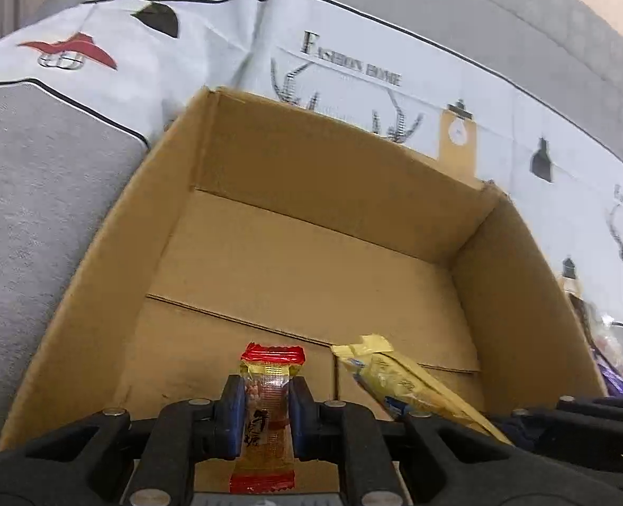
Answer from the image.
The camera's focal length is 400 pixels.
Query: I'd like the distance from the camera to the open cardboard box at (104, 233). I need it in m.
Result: Around 0.139 m
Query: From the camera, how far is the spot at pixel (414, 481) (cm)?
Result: Around 7.7 cm
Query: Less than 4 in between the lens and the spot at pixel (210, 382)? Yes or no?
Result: No
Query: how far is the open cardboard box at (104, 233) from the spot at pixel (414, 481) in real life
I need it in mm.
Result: Around 136 mm
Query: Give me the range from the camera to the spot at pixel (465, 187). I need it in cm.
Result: Around 33.9 cm
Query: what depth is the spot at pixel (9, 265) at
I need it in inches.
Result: Around 4.4 in
